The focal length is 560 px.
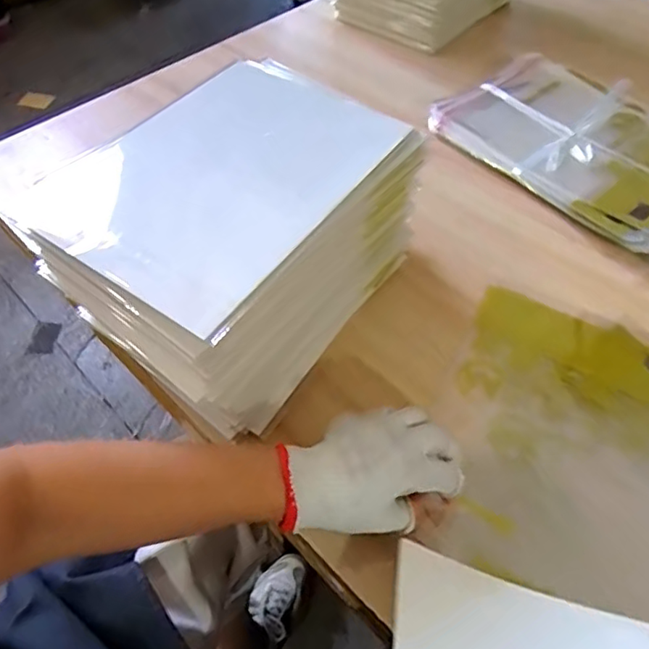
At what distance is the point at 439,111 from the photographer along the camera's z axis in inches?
30.90

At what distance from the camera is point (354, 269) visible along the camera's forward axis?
1.788ft

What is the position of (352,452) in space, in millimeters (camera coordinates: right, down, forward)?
(20, 97, 443)

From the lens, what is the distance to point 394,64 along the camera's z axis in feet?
2.987

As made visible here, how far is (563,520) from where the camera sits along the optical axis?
1.689ft

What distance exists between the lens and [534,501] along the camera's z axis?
1.716 feet

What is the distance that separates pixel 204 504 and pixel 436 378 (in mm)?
279

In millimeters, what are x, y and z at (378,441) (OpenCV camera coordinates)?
(42, 89, 450)

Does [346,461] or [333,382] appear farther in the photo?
[333,382]

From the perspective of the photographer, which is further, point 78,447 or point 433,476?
point 433,476

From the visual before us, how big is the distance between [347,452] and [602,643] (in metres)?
0.229

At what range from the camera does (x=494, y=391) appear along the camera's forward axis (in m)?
0.568

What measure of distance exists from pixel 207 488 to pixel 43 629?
200 millimetres

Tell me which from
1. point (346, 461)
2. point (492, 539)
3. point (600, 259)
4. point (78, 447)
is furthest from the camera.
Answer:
point (600, 259)

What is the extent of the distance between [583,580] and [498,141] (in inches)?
20.34

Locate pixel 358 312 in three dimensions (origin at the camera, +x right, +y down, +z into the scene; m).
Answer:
(0.036, -0.014, 0.605)

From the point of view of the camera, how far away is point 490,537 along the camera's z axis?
50.7cm

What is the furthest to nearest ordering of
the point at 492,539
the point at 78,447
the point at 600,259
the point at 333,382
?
1. the point at 600,259
2. the point at 333,382
3. the point at 492,539
4. the point at 78,447

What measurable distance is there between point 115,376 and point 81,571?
3.420 feet

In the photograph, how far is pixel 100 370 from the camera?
146.9 cm

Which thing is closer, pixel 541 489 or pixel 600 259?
pixel 541 489

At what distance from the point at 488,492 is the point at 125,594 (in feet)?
1.067

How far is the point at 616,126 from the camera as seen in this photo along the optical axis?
0.767 metres
